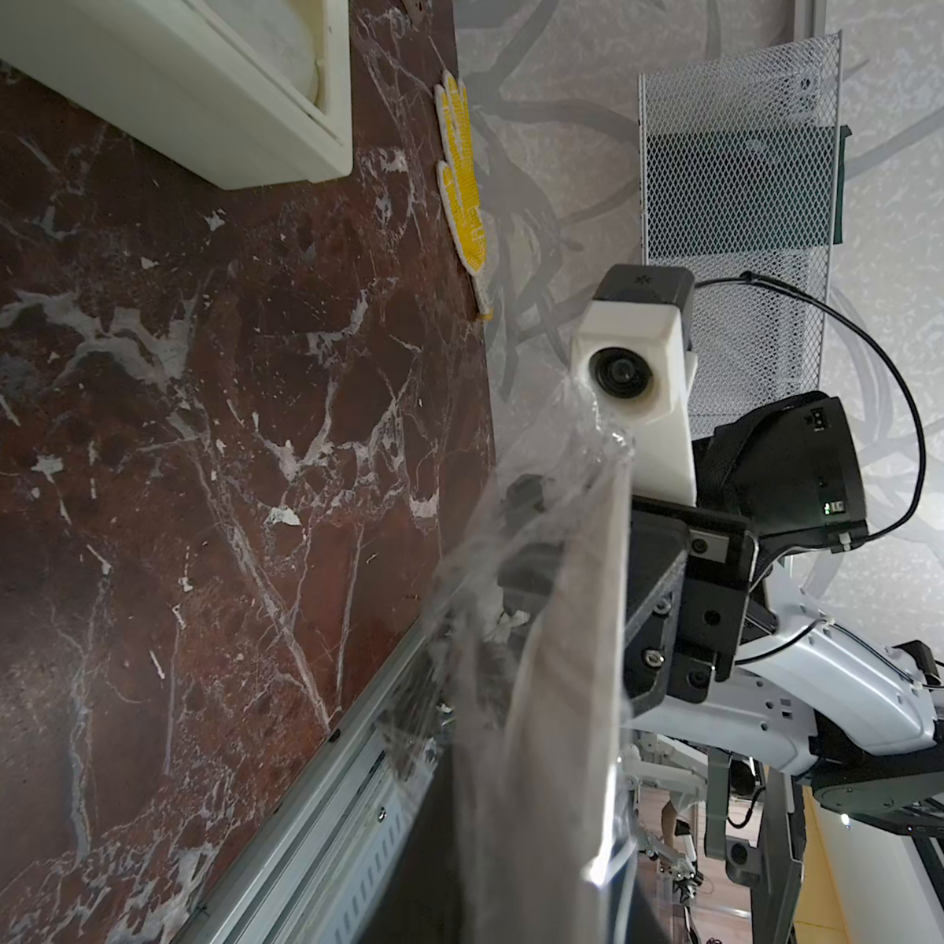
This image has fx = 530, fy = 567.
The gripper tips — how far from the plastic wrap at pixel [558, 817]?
3.9 cm
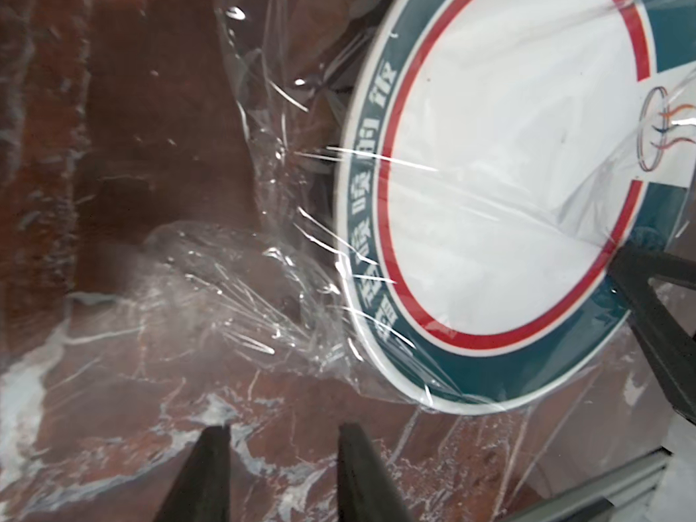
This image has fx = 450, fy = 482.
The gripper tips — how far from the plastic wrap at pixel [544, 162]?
15.6 cm
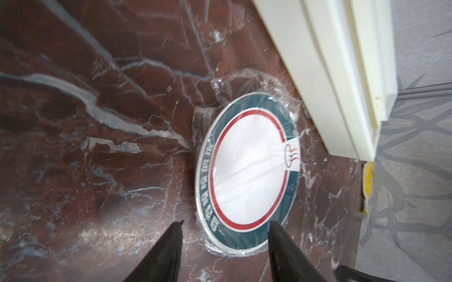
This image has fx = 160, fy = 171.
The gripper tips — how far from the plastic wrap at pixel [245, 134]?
11.6 cm
